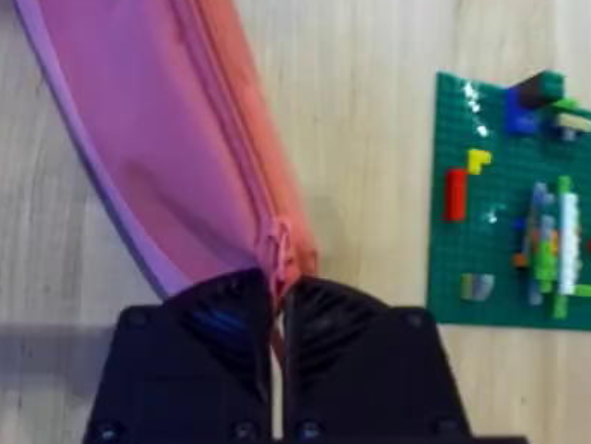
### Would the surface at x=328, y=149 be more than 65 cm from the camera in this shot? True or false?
False

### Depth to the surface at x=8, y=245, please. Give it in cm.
Depth: 25.2 cm.

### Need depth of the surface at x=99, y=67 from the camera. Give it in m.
It's about 0.228 m away.

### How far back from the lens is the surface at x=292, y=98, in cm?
The surface at x=292, y=98 sits about 32.1 cm away.

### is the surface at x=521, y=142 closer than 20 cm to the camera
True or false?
False

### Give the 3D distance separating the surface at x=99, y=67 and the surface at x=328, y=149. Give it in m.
My estimate is 0.144 m.

